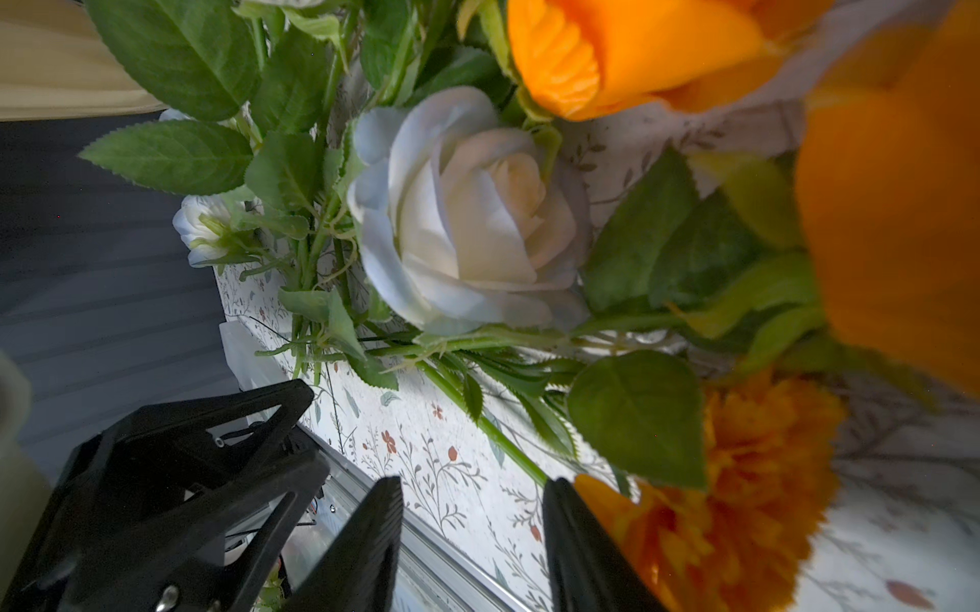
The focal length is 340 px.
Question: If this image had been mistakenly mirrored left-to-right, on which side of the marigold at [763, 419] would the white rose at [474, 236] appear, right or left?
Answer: right

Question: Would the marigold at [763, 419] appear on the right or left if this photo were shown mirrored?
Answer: left

